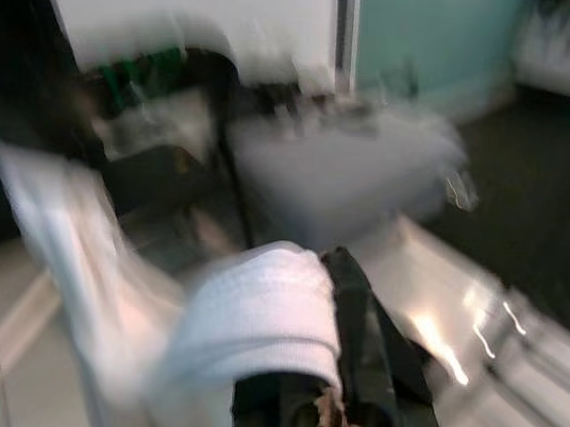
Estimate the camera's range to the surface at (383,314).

The surface at (383,314) sits about 7.0 cm away.

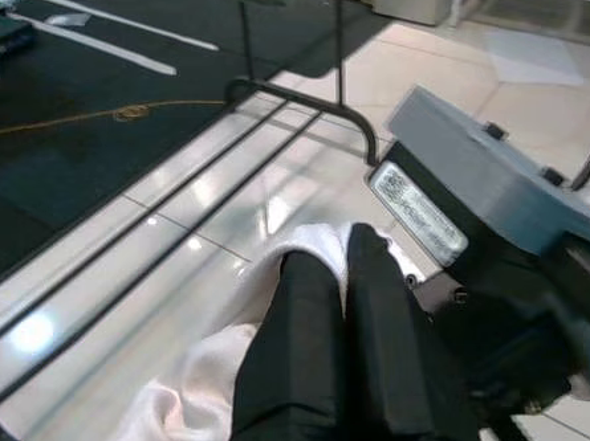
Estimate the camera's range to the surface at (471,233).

The surface at (471,233) sits about 14.2 cm away.

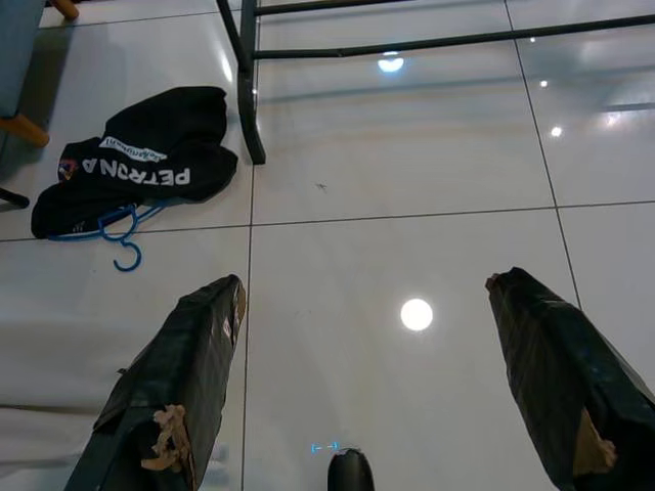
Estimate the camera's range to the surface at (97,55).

The surface at (97,55) sits about 92.1 cm away.

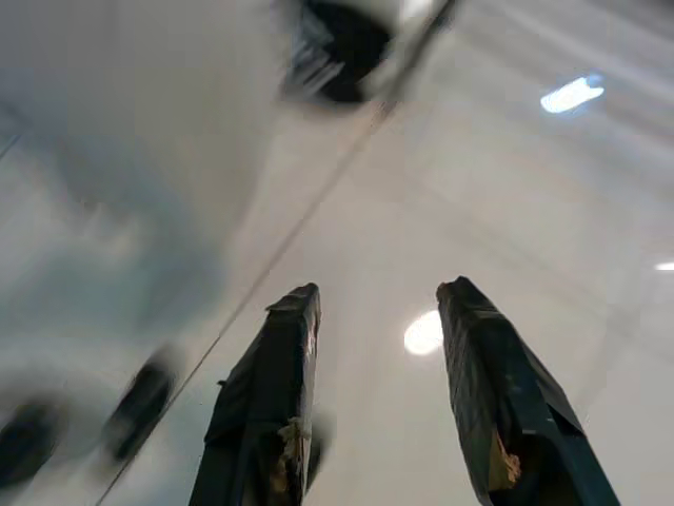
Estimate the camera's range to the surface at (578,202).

The surface at (578,202) sits about 78.0 cm away.

